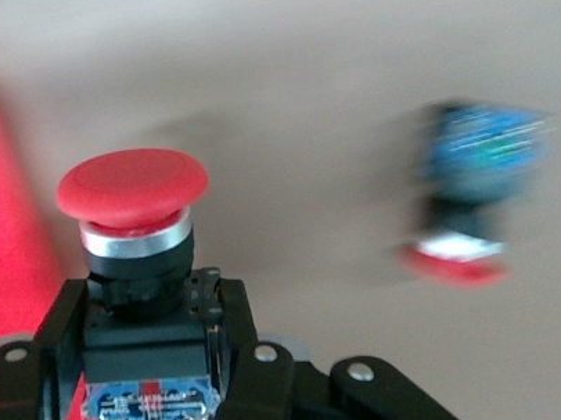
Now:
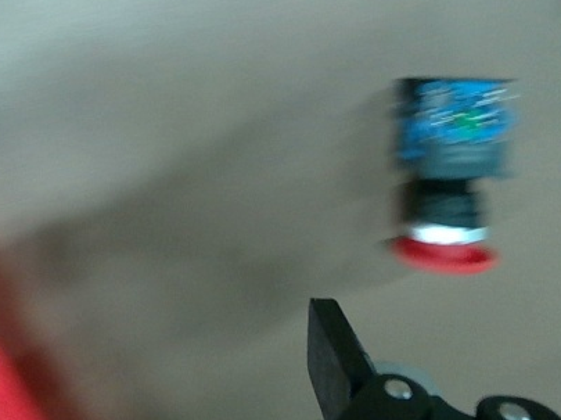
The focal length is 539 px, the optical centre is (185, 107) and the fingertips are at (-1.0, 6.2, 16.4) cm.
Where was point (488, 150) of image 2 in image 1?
[498, 179]
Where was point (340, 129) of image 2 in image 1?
[369, 140]
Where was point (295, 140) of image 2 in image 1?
[327, 144]
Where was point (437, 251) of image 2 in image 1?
[437, 263]
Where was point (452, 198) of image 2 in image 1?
[458, 219]
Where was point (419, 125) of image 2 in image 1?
[439, 148]
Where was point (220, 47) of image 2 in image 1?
[276, 50]
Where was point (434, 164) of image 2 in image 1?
[447, 185]
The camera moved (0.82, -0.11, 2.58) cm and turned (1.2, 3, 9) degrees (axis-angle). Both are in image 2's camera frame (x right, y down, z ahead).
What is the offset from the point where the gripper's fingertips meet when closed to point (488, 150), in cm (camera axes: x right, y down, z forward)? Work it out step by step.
Match in image 1: (498, 179)
Lens distortion: small, but there's too little parallax to triangulate reliably
Estimated depth ≈ 20.8 cm
Right of the camera = (x - centre x) · depth / focal length = (488 - 185) · 20.8 / 539 = 11.7 cm
Down from the camera = (y - centre y) · depth / focal length = (150 - 107) · 20.8 / 539 = 1.7 cm
Offset = (right, down, depth) - fingertips = (11.7, 1.7, 20.8) - (-1.0, 6.2, 16.4) = (12.7, -4.5, 4.4) cm
Between the fingers? no
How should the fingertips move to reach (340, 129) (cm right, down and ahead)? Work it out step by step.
Match in image 1: (369, 140)
Lens distortion: small
Corrected for the turn = (369, 140) rotated by (-1.2, -3, -9) degrees = (342, 124)
Shift in y = 124 - 129 = -5 px, too small to triangulate
Estimated depth ≈ 23.1 cm
Right of the camera = (x - centre x) · depth / focal length = (340 - 185) · 23.1 / 539 = 6.6 cm
Down from the camera = (y - centre y) · depth / focal length = (129 - 107) · 23.1 / 539 = 0.9 cm
Offset = (right, down, depth) - fingertips = (6.6, 0.9, 23.1) - (-1.0, 6.2, 16.4) = (7.6, -5.3, 6.7) cm
Between the fingers? no
